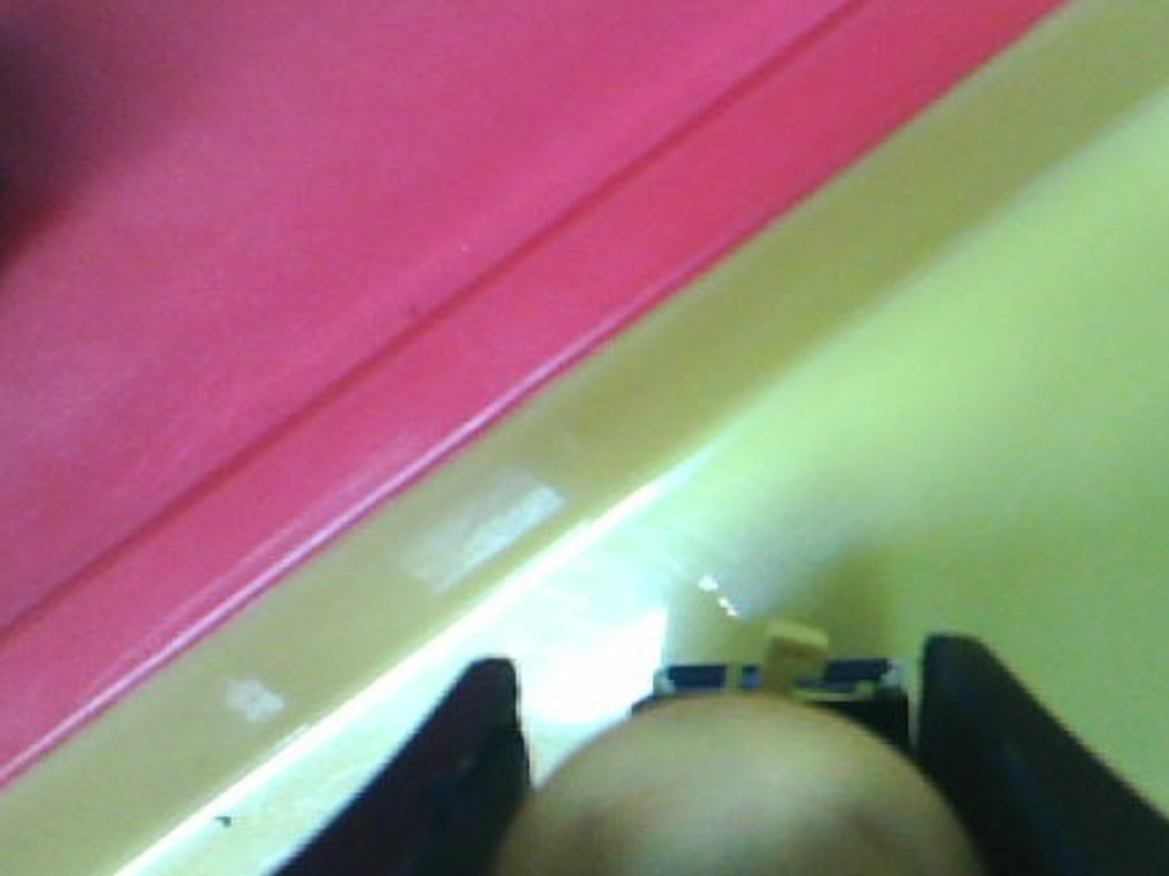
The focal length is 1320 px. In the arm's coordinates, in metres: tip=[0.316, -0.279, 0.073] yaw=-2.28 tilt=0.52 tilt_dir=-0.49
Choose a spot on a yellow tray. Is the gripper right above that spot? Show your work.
Yellow tray: pixel (1159, 374)
Spot straight below the gripper: (746, 754)
Gap right in the picture: about 0.047 m
Gap up in the picture: about 0.040 m
Picture right, in the arm's axes = (cos(yaw), sin(yaw)) = (cos(-2.28), sin(-2.28)) = (-0.651, -0.759)
Picture up, in the arm's axes = (-sin(yaw), cos(yaw)) = (0.759, -0.651)
Move = gap right * picture right + gap up * picture up = 0.047 * (-0.651, -0.759) + 0.040 * (0.759, -0.651) = (0.000, -0.062) m
New position = tip + move = (0.316, -0.279) + (0.000, -0.062) = (0.316, -0.341) m
Length of the move = sqrt(0.000^2 + (-0.062)^2) = 0.062 m
Lined up (within 0.02 m)? 0.062 >= 0.02, so no
